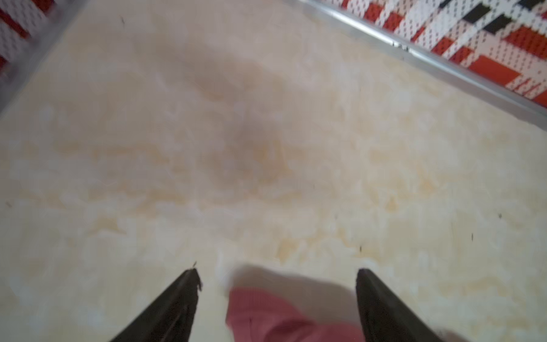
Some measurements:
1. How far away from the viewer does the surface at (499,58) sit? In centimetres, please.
27.5 centimetres.
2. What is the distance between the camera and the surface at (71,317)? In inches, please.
Estimated at 5.8 inches.
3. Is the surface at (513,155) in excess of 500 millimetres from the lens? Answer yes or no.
No.
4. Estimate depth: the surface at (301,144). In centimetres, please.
Around 20.2 centimetres.
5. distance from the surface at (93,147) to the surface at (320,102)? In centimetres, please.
Somewhere around 20.9 centimetres.
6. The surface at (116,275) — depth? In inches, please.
The camera is 6.1 inches from the surface at (116,275).
